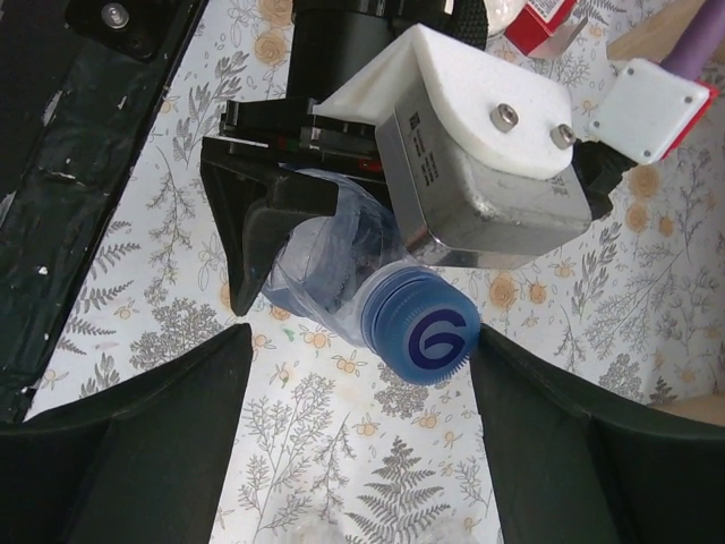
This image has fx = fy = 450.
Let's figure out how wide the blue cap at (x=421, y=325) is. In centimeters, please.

around 3.5 cm

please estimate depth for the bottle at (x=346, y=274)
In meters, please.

around 0.153 m

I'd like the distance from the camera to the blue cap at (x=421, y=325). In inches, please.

around 4.9 in

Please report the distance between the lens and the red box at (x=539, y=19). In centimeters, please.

around 39.9 cm

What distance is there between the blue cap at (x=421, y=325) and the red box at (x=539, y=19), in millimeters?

around 395 mm

